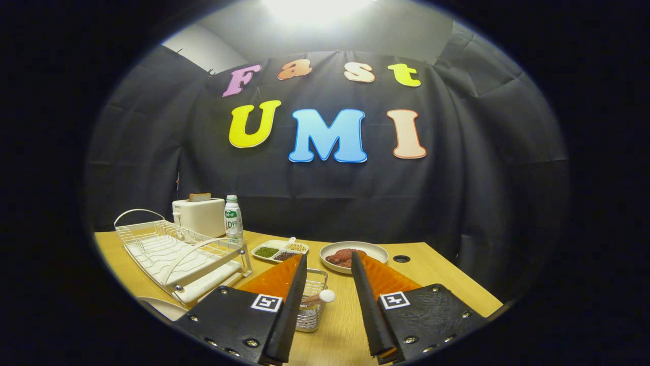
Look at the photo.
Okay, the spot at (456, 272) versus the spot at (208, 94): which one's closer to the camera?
The spot at (456, 272).
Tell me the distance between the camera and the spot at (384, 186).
It's roughly 71.1cm from the lens.
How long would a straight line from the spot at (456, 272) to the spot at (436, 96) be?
My estimate is 101.3cm.
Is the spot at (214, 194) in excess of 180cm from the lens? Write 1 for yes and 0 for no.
0
